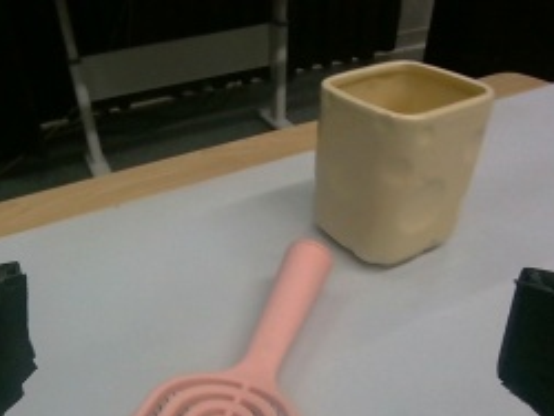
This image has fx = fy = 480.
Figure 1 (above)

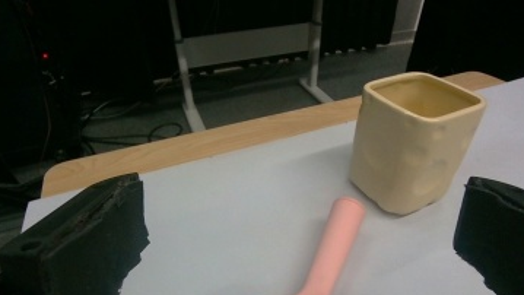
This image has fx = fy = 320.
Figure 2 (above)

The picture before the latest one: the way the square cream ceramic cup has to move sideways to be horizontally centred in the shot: left.
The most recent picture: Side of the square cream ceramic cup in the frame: right.
